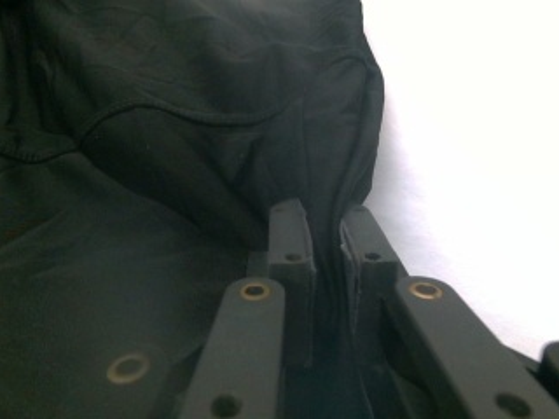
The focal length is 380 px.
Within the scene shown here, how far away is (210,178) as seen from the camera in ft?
0.45

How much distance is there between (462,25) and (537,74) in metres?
0.05

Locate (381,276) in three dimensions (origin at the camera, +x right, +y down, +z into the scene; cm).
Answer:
(2.0, 1.3, 7.5)

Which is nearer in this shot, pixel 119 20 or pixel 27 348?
pixel 27 348

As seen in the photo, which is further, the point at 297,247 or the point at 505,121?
the point at 505,121

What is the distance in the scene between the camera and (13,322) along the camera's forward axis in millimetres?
122

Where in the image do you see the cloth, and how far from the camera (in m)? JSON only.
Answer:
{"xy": [130, 217], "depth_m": 0.150}

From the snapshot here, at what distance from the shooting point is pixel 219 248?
5.24 inches

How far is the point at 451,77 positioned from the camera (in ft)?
0.61

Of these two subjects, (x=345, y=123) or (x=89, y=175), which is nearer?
(x=345, y=123)

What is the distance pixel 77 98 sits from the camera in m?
0.17

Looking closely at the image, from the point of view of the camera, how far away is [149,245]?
13.7 centimetres

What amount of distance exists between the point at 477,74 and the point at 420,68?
27mm

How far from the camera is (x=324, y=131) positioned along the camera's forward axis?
0.12 m

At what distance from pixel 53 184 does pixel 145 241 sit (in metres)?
0.06

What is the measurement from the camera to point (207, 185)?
136 millimetres

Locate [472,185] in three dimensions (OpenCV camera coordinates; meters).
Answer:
(0.077, -0.009, 0.150)

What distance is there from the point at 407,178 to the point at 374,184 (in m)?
0.01
